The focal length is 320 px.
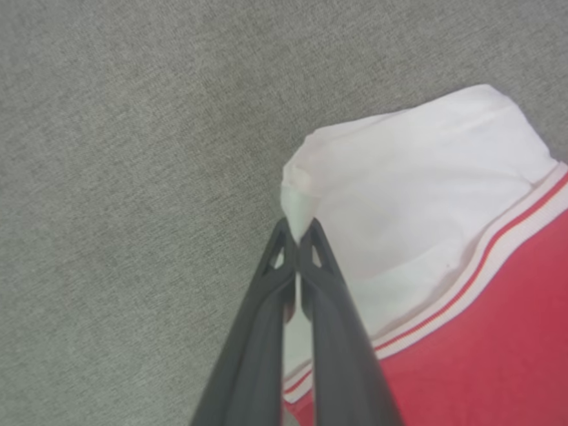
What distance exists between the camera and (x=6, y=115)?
0.149 metres

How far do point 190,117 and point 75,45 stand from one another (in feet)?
0.203

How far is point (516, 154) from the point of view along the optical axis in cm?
13.6

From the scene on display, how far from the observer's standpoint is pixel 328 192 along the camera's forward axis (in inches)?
5.54

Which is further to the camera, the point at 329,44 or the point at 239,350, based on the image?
the point at 329,44

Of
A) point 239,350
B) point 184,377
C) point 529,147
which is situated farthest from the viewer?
point 184,377

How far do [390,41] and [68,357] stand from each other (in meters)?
0.214

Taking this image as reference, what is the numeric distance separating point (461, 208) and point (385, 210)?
3.5cm

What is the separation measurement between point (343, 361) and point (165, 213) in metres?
0.113

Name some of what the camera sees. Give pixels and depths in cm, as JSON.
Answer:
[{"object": "garment", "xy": [512, 317], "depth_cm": 14.8}, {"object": "white sleeve", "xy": [415, 194], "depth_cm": 13.9}]

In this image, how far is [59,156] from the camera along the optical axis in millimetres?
150

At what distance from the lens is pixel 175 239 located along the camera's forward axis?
151 millimetres

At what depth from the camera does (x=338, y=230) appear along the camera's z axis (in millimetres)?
142

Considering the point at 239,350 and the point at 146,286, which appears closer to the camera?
the point at 239,350

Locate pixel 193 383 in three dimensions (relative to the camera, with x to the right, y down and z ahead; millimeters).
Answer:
(-44, 84, 160)

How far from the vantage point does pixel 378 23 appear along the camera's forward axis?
13.5cm

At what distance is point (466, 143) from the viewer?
13.6cm

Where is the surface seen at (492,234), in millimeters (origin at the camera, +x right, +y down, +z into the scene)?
(98, 10, 141)
